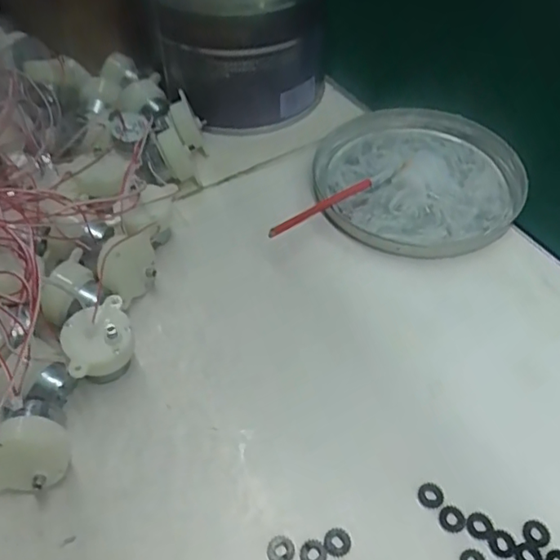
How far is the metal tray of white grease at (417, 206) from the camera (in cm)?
37.8
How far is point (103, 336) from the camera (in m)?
0.262
